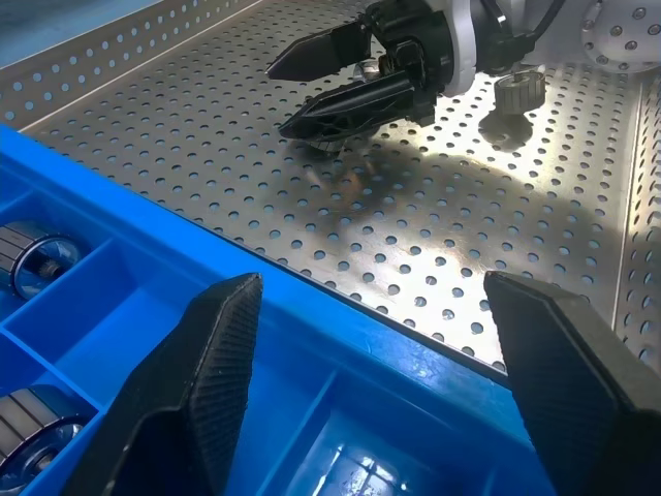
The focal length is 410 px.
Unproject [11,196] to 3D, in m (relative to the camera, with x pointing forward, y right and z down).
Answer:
(0.207, -0.165, -0.029)

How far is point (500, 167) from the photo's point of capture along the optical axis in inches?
11.07

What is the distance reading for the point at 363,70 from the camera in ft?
0.984

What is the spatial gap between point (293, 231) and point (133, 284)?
3.47 inches

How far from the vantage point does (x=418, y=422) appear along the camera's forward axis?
0.434 ft

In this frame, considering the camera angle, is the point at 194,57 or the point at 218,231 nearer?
the point at 218,231

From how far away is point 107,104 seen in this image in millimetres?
323

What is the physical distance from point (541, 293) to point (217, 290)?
0.220 ft

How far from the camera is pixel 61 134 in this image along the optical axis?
0.975 ft

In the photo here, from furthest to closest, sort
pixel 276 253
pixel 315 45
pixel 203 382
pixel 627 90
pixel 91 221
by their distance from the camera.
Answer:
pixel 627 90 → pixel 315 45 → pixel 276 253 → pixel 91 221 → pixel 203 382

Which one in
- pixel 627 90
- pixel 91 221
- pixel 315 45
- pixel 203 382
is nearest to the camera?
pixel 203 382

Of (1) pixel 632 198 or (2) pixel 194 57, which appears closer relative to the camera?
(1) pixel 632 198

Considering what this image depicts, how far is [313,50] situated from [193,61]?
15.6 centimetres

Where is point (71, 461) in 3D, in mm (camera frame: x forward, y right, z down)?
(126, -81, 65)

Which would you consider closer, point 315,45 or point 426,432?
point 426,432

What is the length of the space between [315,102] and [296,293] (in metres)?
0.147

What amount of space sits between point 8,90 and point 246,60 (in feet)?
0.610

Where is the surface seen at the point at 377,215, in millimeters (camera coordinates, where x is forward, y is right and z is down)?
(248, 28, -22)

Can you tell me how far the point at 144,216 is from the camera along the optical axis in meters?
0.159

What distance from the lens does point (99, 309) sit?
183mm

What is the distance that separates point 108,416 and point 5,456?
0.321 ft

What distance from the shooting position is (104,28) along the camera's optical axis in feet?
1.061

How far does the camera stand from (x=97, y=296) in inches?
7.04
